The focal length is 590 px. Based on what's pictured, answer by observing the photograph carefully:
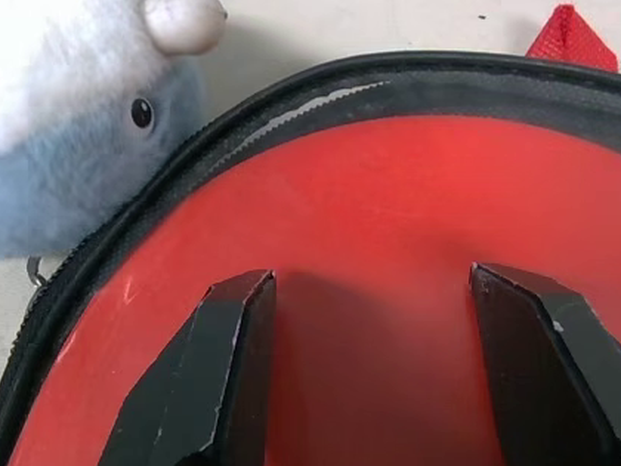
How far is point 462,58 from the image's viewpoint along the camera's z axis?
0.129 meters

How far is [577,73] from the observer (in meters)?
0.124

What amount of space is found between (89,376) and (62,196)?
0.038 m

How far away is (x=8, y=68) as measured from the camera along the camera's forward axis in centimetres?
10.4

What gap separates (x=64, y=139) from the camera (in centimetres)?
11.4

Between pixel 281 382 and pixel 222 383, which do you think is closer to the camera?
pixel 222 383

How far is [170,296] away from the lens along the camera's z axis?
0.109m

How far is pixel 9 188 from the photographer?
112 millimetres

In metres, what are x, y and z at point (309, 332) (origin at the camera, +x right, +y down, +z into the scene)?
(0.000, 0.018, 0.105)

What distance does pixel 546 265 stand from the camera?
10.7 cm

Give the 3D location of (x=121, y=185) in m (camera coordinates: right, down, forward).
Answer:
(-0.039, -0.010, 0.121)

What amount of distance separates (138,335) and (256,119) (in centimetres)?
5.3

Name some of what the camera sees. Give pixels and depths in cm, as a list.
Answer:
- case (431,315): 10.3 cm

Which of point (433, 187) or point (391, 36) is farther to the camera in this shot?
point (391, 36)

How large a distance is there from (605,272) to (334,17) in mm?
112

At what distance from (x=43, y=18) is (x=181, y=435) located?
86 mm

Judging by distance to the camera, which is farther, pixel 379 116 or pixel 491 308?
pixel 379 116

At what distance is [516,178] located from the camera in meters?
0.116
